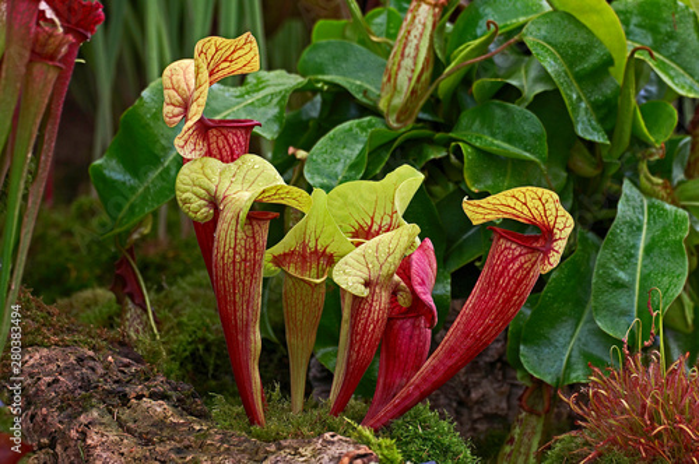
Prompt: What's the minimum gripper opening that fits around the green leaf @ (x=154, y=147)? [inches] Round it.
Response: 3 inches or so.

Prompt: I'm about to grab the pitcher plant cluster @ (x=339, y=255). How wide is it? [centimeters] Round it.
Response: Best guess: 21 centimeters.

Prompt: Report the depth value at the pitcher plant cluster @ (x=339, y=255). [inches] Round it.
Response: Roughly 19 inches.

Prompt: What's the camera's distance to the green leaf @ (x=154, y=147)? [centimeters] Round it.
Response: 61 centimeters.

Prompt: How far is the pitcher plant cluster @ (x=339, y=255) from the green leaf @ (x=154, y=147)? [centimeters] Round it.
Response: About 18 centimeters, straight-line.

